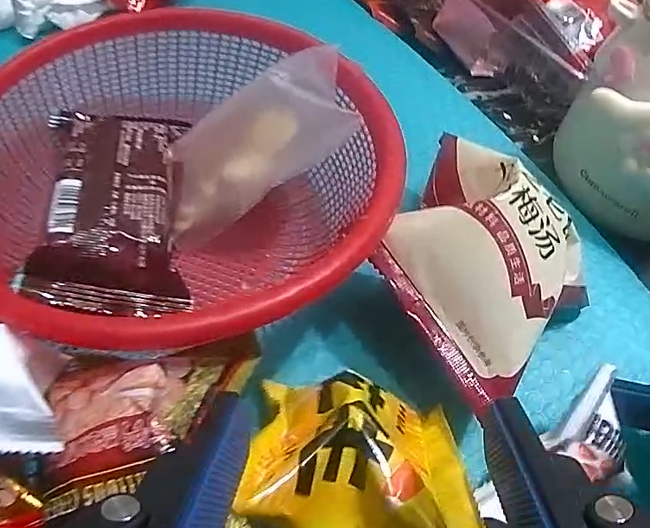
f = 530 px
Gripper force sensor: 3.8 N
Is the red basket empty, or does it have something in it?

It has something in it: a dark brown packet and a translucent one.

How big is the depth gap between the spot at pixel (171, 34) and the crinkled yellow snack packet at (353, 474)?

4.0 inches

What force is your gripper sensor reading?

My gripper force sensor reads 3.8 N.

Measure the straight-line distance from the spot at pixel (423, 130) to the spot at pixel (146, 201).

6.1 inches

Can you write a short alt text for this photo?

A robot gripper reaches toward packaged snacks beside a red mesh basket on a turquoise surface.

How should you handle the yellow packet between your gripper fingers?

Grip it gently so the wrapper doesn't tear and the contents aren't crushed.

